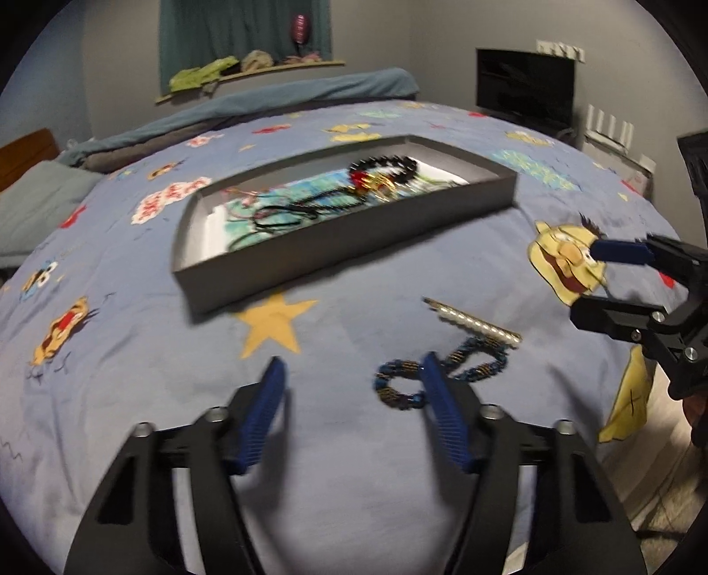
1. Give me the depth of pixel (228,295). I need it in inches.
6.2
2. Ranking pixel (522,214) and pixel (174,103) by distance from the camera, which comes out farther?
pixel (174,103)
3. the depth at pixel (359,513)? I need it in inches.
3.4
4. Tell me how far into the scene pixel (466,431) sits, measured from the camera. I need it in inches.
2.7
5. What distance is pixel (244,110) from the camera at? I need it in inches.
35.8
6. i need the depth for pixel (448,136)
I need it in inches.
18.3
